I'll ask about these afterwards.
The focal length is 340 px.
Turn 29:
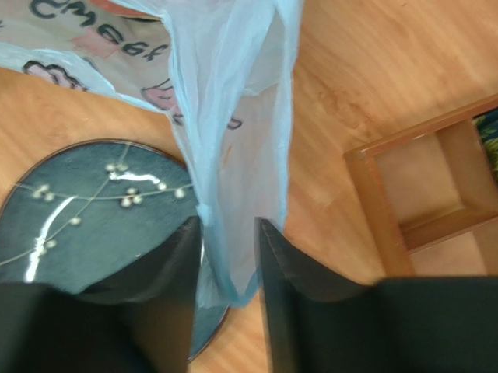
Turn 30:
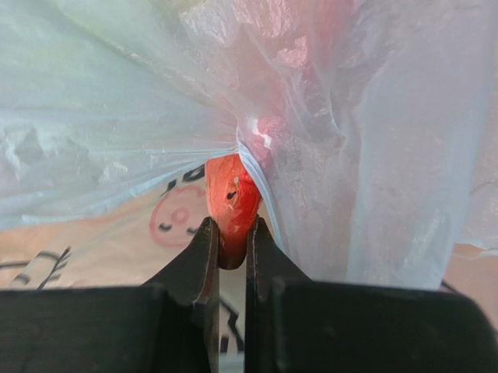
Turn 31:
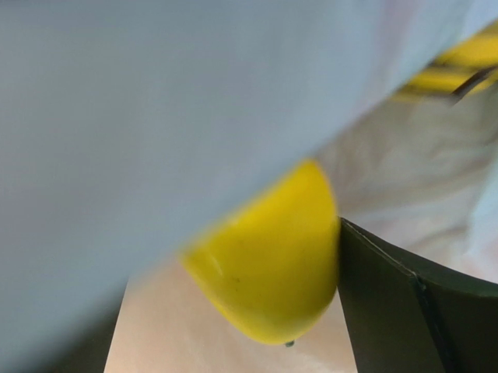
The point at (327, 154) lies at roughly sixteen centimetres from the camera.
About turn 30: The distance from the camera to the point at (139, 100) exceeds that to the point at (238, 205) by five centimetres.
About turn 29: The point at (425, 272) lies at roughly thirty-two centimetres from the camera.
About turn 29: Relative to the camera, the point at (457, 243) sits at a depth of thirty-two centimetres.
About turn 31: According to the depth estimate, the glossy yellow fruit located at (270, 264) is eleven centimetres from the camera.
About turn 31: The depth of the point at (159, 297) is seventeen centimetres.
